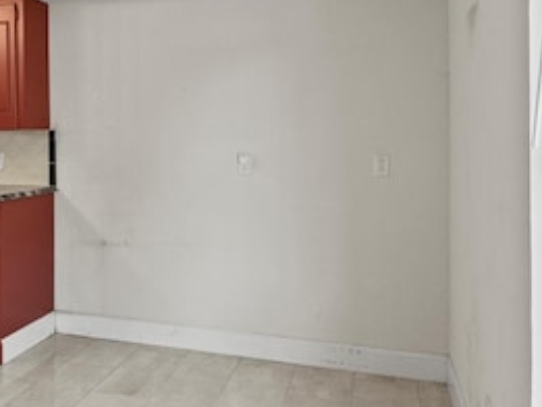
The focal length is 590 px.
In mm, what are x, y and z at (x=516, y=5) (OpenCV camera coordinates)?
(646, -552, 1736)

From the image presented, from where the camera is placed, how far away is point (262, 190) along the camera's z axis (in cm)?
355

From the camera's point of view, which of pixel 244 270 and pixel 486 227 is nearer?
pixel 486 227

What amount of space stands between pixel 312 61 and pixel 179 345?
6.22ft

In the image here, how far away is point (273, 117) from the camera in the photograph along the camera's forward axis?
348 cm

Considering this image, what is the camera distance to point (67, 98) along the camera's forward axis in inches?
144

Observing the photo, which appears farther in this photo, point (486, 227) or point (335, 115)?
point (335, 115)

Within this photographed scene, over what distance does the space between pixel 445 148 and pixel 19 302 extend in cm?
259

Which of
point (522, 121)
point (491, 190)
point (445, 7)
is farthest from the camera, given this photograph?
point (445, 7)

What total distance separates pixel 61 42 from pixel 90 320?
6.09ft

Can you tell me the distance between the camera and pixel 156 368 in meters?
3.40

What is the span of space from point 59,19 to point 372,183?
7.26 feet

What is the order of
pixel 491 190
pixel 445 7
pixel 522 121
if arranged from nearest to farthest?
pixel 522 121 < pixel 491 190 < pixel 445 7

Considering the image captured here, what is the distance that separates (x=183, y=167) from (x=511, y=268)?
2150 millimetres

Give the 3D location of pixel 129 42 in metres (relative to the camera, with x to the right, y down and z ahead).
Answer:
(-0.90, -1.03, 3.55)

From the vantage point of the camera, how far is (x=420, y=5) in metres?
3.30

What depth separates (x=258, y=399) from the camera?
3.11 meters

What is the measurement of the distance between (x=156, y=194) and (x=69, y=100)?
862 millimetres

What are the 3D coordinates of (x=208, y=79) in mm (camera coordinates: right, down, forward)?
(-388, -754, 3508)

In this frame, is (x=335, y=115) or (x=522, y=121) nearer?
(x=522, y=121)

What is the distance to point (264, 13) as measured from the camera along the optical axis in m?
3.41

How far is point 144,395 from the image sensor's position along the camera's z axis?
3.04 m

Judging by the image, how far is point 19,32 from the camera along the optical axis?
3.26 metres
